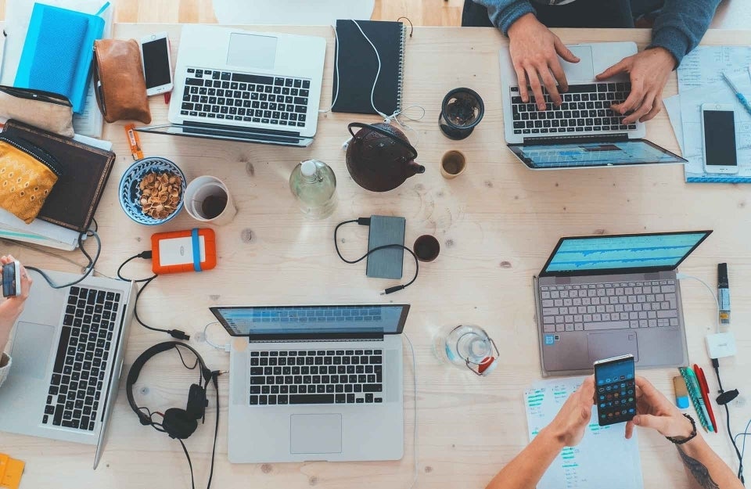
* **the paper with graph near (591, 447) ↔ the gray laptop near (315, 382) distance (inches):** 22.2
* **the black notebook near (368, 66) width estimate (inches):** 5.9
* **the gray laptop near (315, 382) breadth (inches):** 13.3
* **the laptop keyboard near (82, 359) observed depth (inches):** 41.0
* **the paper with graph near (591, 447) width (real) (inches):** 8.4
